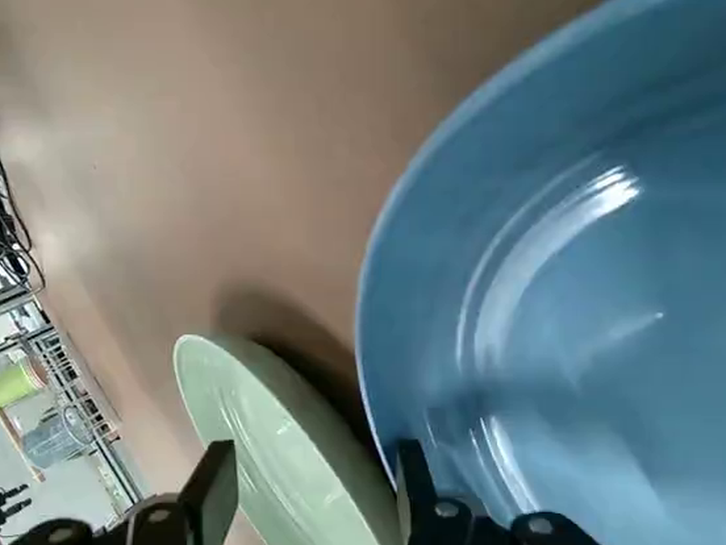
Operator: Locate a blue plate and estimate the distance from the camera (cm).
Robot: column 583, row 294, 10.6 cm
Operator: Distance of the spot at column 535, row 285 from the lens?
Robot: 11.2 cm
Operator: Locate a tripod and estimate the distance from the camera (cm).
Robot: not found
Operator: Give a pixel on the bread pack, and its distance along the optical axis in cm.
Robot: not in this picture
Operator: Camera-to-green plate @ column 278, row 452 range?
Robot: 32.0 cm
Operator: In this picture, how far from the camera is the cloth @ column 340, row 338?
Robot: cloth not visible
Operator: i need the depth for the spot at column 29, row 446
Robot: 97.9 cm
